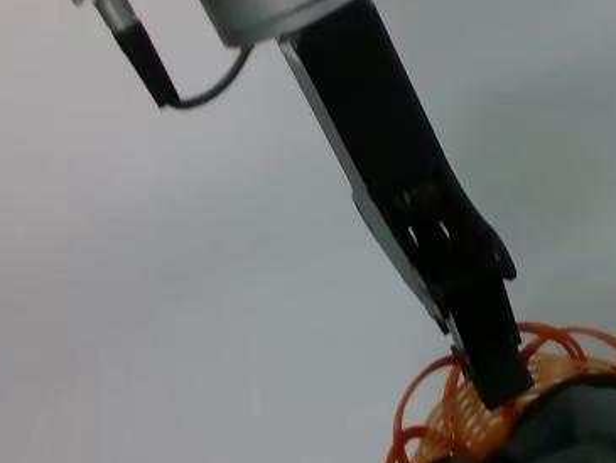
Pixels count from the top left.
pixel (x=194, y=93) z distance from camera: 498 millimeters
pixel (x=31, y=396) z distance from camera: 470 millimeters
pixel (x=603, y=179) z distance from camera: 448 millimeters
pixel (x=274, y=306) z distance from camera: 459 millimeters
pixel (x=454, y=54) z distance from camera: 473 millimeters
